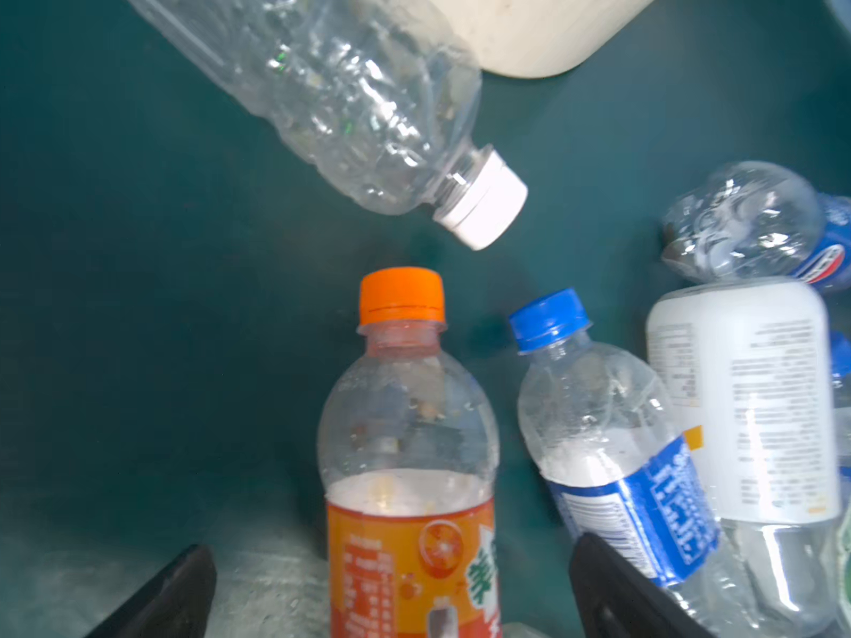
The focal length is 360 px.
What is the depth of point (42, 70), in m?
0.121
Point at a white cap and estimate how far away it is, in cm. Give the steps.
Location: (487, 208)
Edge pixels: (468, 188), (509, 225)
Apparent size = √((509 - 468)² + (225 - 188)²) = 55 px
Actual size ≈ 2.1 cm
Distance from the camera = focal length × actual size / apparent size = 360 × 2.1 / 55 = 13.7 cm
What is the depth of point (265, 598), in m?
0.133
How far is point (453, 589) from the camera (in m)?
0.095
